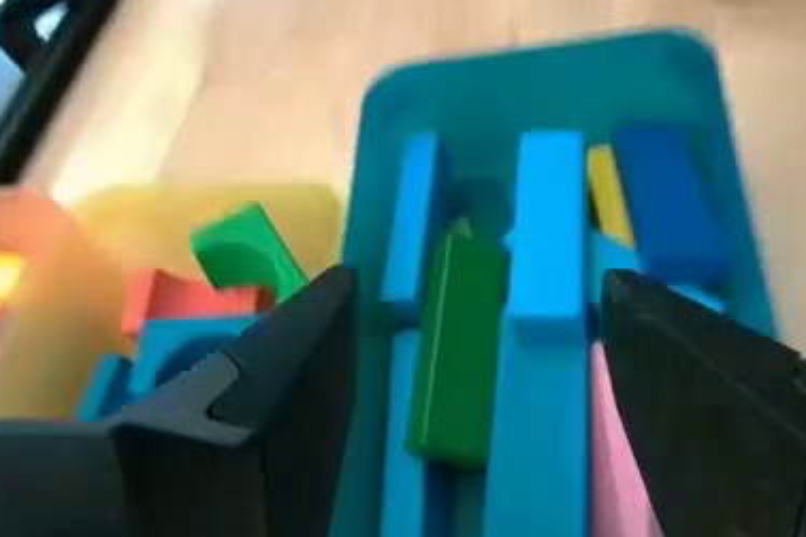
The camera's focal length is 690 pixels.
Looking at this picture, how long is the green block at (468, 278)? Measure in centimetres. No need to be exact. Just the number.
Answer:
8
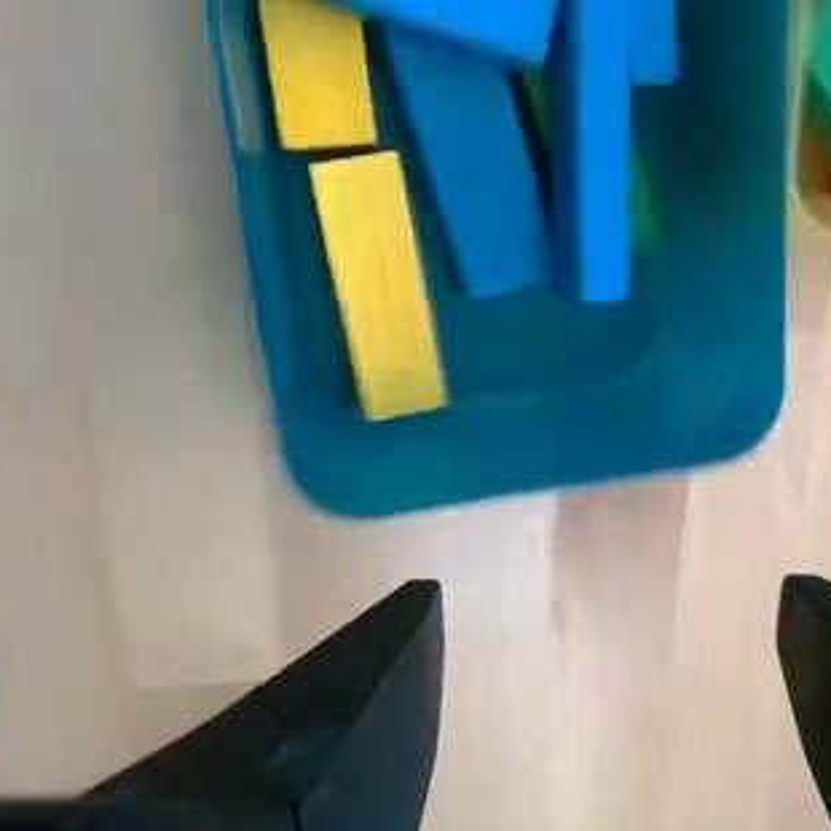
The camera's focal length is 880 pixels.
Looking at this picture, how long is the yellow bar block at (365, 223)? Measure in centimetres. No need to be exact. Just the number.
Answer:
7
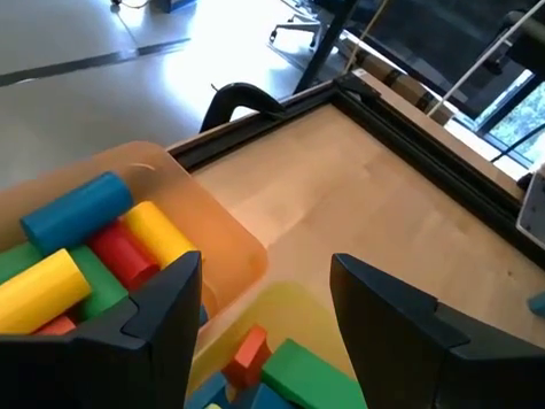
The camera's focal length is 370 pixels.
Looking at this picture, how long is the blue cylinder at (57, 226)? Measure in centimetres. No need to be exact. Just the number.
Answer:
6
